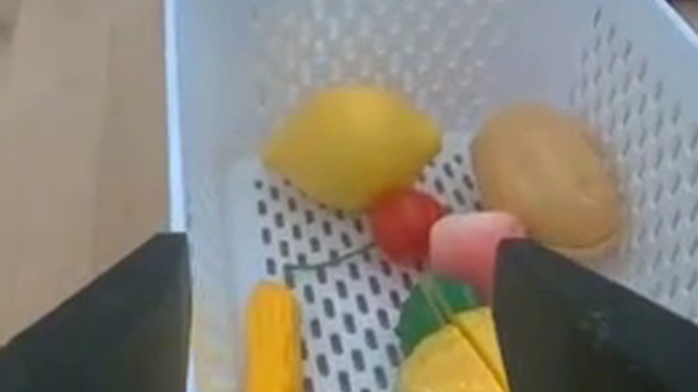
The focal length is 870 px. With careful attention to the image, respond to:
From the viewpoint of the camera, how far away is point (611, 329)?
79 millimetres

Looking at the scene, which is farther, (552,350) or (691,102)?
(691,102)

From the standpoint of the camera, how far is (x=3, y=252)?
309 millimetres

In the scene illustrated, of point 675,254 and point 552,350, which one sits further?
point 675,254

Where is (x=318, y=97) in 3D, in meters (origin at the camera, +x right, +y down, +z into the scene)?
(-0.012, -0.036, 0.313)

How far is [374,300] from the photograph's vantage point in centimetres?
29.1

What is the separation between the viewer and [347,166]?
30.1 centimetres

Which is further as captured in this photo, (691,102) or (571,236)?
(571,236)

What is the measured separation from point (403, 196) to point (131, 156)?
0.392 ft

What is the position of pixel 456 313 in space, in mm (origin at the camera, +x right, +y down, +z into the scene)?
(30, 33, 253)

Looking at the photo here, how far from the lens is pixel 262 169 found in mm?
335

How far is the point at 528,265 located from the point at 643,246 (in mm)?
204

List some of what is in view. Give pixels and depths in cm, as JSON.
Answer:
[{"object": "tan potato", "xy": [547, 174], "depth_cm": 28.9}, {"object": "lemon", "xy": [350, 145], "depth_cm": 29.9}, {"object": "small carrot", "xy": [270, 366], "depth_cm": 26.2}]

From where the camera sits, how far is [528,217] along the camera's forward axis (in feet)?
0.946

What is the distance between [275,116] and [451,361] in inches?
5.17

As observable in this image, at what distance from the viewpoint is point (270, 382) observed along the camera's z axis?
0.847ft

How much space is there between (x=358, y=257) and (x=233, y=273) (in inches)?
1.72

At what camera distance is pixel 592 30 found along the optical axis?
0.301m
